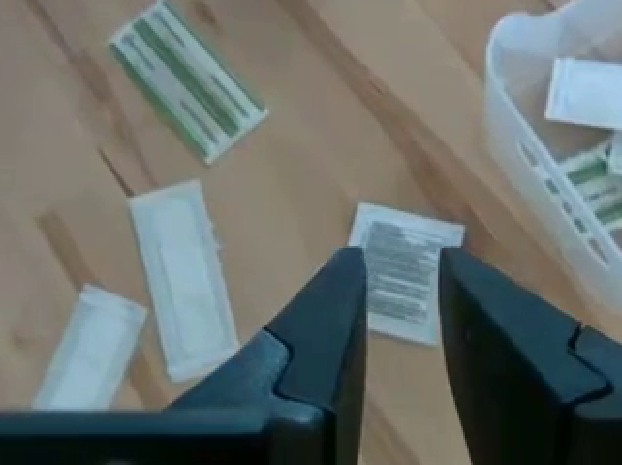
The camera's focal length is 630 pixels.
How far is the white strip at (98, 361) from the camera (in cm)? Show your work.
True size ≈ 3.4 cm
Endpoints: (58, 344), (124, 372)
Size in the image = sqrt((124 - 58)^2 + (372 - 344)^2) = 72 px
Distance = focal length * true size / size in the image = 630 * 3.4 / 72 = 29.8 cm
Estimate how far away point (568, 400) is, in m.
0.062
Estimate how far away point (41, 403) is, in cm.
28.5
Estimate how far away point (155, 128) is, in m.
0.315
